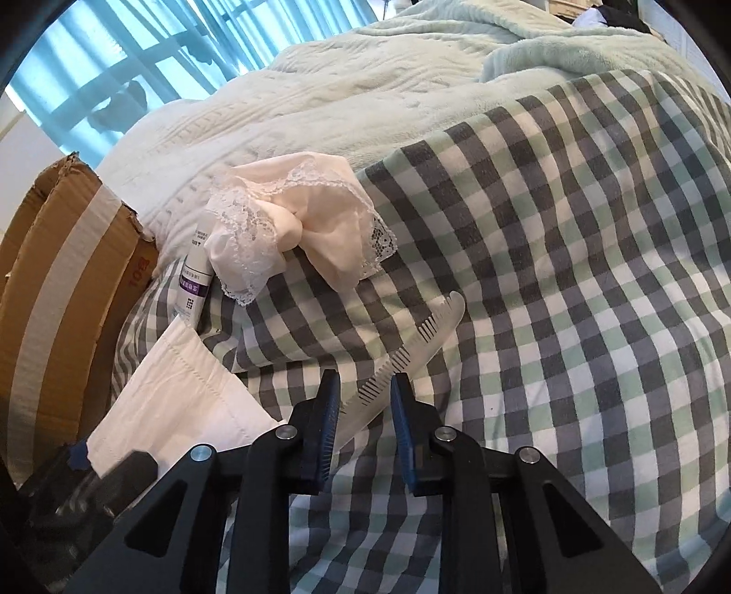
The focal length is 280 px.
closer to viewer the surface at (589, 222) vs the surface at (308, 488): The surface at (308, 488).
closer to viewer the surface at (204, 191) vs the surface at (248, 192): The surface at (248, 192).
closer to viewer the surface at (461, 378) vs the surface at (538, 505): The surface at (538, 505).
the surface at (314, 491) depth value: 0.06 m.
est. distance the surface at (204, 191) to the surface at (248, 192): 0.12 m.
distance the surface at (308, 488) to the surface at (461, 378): 0.08 m.
